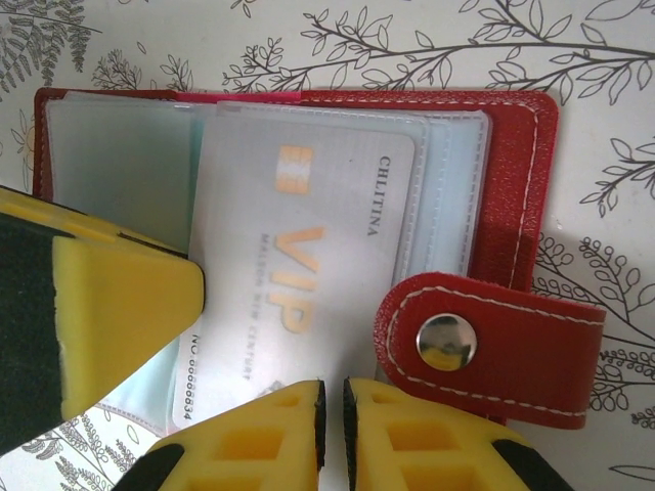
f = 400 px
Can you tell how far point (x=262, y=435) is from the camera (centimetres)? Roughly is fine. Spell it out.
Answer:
seven centimetres
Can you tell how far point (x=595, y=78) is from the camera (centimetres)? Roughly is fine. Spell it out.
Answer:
eight centimetres
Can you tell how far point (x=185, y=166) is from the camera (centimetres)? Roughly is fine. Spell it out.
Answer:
eleven centimetres
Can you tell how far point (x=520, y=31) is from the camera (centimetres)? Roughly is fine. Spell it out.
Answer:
nine centimetres
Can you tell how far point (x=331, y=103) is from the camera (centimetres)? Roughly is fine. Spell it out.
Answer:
ten centimetres
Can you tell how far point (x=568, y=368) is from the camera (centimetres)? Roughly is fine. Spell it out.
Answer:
seven centimetres
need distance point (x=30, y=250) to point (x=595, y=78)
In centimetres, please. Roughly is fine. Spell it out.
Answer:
eleven centimetres
